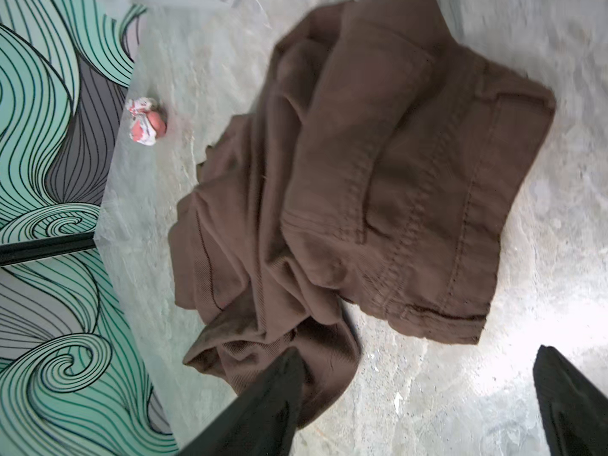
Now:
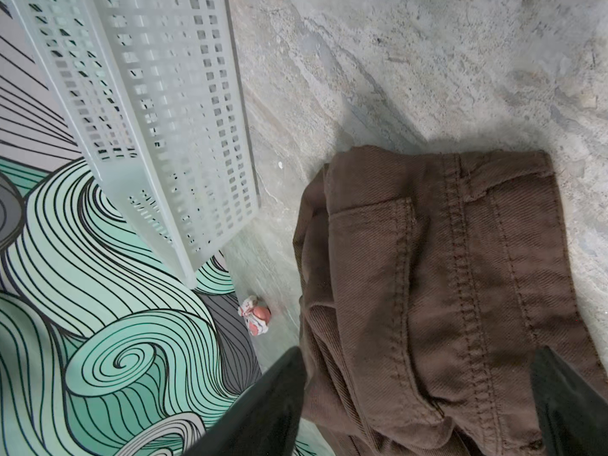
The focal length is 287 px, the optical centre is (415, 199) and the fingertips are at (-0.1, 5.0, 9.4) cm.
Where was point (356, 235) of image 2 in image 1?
[374, 53]
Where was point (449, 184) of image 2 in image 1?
[471, 72]
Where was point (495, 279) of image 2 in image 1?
[459, 171]
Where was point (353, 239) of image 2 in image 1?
[369, 55]
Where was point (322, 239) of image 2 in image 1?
[316, 56]
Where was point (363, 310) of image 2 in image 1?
[341, 120]
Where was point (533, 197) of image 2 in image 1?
[531, 119]
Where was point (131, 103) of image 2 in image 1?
out of view
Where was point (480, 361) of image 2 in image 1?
[419, 216]
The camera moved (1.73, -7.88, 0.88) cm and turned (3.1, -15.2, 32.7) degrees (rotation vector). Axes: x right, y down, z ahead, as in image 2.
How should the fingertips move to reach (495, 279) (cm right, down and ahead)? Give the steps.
Same point in image 1: (459, 171)
Lens distortion: small
Corrected for the turn = (459, 171) rotated by (-3.1, 15.2, -32.7) degrees = (517, 142)
Shift in y = 142 − 279 = -137 px
Pixels from centre = 142 − 199 = -57 px
Depth = (focal length × move down − pixels from centre × move ahead) ÷ shift = (287 × (-7.88) − (-57) × 0.88) ÷ (-137) = (-2261.56 − (-50.16)) ÷ (-137) = -2211.4 ÷ (-137) = 16.1 cm
Right of the camera ≈ 4.5 cm
Down from the camera ≈ 4.2 cm
Offset = (right, down, depth) − fingertips = (4.5, 4.2, 16.1) − (-0.1, 5.0, 9.4) = (4.6, -0.8, 6.7) cm
Would the fingertips close on that exact spot? no
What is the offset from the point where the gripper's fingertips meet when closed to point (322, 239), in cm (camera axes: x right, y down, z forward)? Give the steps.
Same point in image 1: (316, 56)
Lens distortion: small, but non-square pixels can throw off triangulation
Depth by eye ≈ 22.7 cm
Right of the camera ≈ -7.4 cm
Down from the camera ≈ 3.0 cm
Offset = (right, down, depth) − fingertips = (-7.4, 3.0, 22.7) − (-0.1, 5.0, 9.4) = (-7.3, -2.0, 13.3) cm
Would the fingertips close on that exact spot? no
